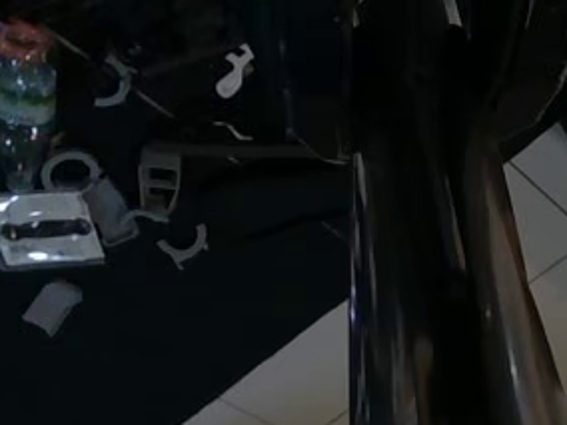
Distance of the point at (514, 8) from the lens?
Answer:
7.5 cm
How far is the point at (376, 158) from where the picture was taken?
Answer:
7.7 cm
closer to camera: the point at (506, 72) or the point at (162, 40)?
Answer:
the point at (506, 72)
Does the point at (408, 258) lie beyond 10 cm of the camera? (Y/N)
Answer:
N
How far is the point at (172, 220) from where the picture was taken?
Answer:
93.3 cm
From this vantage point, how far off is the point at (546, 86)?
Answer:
8.1 cm
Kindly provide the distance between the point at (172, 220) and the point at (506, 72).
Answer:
86.6 cm
